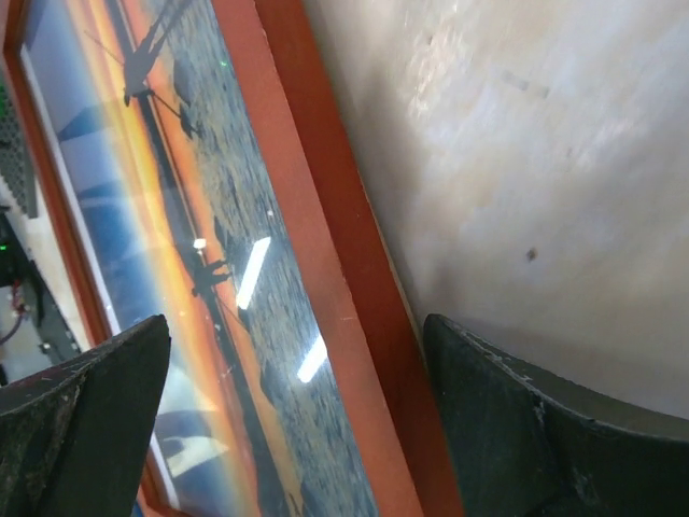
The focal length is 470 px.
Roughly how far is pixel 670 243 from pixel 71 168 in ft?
1.27

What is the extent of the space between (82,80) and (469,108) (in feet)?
0.93

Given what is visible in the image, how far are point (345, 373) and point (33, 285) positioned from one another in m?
0.56

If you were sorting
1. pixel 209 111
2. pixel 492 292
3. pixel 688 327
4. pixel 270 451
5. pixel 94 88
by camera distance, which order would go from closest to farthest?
1. pixel 688 327
2. pixel 492 292
3. pixel 209 111
4. pixel 270 451
5. pixel 94 88

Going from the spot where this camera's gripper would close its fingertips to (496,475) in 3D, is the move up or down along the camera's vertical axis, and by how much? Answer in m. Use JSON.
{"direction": "down", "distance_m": 0.024}

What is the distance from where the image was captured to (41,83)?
35.7cm

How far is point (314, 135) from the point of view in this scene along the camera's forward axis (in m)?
0.15

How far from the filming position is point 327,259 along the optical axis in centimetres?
14.5

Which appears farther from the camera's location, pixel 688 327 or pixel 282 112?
pixel 282 112

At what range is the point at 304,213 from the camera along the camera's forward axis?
0.483 ft

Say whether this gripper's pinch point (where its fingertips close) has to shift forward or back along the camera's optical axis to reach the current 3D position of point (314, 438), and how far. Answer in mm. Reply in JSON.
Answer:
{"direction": "forward", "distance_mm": 57}

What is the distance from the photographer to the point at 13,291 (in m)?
0.61

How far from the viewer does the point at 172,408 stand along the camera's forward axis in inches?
12.39

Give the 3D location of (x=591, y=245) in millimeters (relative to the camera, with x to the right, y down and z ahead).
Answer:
(58, -3, 114)

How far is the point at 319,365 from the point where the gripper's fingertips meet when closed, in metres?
0.05

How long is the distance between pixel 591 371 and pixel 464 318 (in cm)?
3.5

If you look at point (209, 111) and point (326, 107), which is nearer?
point (326, 107)

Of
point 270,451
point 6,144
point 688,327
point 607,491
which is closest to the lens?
point 607,491

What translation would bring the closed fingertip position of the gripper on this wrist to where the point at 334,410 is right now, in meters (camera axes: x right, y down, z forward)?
(0.011, 0.041, 0.041)

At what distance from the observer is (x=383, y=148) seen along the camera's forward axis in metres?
0.15

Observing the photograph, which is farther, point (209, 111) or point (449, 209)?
point (209, 111)

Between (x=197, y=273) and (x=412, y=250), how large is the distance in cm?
14.0

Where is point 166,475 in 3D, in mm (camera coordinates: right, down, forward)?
(-142, 173, 358)

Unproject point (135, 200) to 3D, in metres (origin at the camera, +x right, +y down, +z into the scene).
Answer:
(-0.132, -0.036, 0.283)

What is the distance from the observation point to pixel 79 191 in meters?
0.35

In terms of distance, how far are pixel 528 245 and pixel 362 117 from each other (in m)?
0.07

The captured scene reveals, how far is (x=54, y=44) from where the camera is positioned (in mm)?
322
